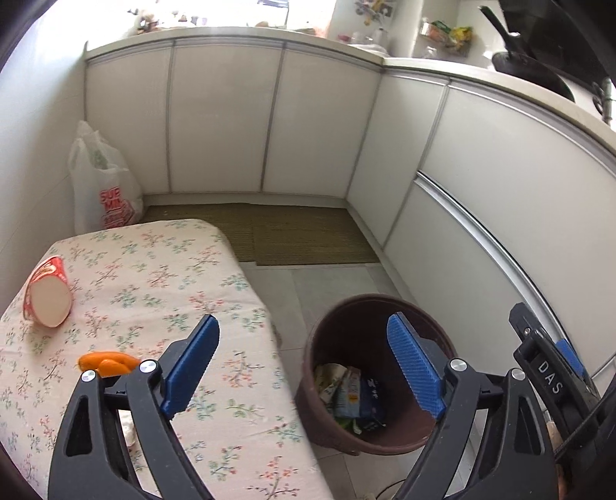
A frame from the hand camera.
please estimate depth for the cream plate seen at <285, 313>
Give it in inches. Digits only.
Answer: not in this picture
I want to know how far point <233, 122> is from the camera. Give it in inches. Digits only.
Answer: 29.7
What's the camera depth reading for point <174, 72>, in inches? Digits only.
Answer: 21.8
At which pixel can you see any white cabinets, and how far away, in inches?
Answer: <223, 127>, 29.9 inches
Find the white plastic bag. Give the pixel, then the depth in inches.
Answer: <104, 185>, 22.9 inches
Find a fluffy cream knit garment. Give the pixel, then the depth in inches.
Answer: fluffy cream knit garment not found
